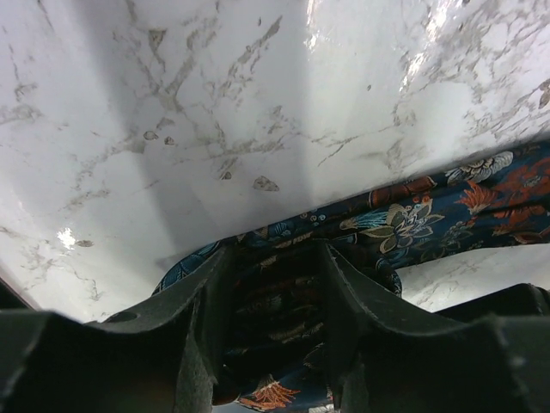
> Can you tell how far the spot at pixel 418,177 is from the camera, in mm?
The depth is 138 millimetres.
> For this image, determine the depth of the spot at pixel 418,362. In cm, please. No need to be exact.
The camera is 5 centimetres from the spot at pixel 418,362.
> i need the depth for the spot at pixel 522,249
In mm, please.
It's 219 millimetres away.
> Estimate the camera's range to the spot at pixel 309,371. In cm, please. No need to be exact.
About 13 centimetres from the camera.
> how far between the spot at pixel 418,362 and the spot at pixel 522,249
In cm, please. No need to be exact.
Close to 22 centimetres.
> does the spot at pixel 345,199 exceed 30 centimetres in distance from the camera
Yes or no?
no
